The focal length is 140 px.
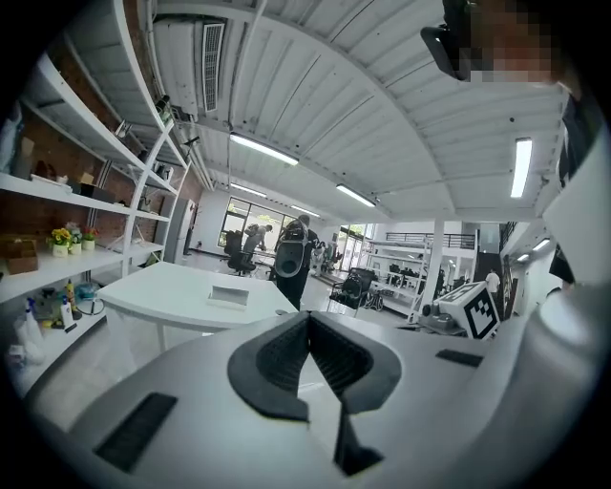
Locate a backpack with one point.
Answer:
(292, 256)

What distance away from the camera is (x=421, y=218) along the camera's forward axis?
3.456 m

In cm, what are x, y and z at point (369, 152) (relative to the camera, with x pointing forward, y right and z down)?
(214.3, 108.9, -155.9)

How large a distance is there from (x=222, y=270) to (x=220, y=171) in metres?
2.917

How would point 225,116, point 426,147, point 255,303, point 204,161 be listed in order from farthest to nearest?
point 204,161 > point 225,116 > point 426,147 > point 255,303

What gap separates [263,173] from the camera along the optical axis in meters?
3.739

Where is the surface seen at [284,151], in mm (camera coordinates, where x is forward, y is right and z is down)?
(2545, -432, -1790)

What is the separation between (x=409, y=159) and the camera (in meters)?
1.939

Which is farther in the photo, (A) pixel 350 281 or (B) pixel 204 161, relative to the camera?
(B) pixel 204 161

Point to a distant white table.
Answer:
[162,304]

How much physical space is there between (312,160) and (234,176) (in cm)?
250.9

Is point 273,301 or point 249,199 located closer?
point 273,301

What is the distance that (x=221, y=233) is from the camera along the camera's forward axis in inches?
183.00

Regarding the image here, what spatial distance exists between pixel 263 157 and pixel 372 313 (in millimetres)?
4381

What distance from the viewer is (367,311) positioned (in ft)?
9.921

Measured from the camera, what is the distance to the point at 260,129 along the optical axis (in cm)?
211.2

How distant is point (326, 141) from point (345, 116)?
0.627 meters

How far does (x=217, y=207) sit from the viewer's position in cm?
458.3

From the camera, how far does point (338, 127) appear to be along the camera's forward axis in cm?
180.8
